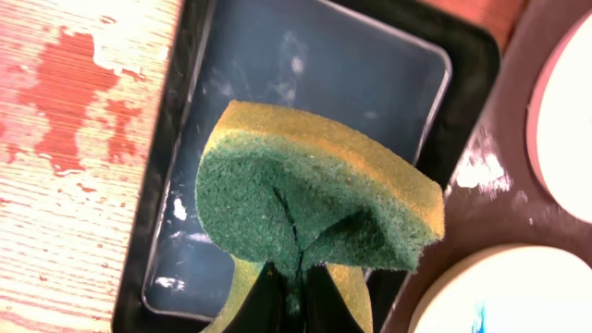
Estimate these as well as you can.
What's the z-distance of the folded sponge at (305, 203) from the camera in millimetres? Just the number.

75

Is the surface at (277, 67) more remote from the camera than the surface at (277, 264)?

yes

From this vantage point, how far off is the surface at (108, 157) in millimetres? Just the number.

207

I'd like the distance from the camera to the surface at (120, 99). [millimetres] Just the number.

199

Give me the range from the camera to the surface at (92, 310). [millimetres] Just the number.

236

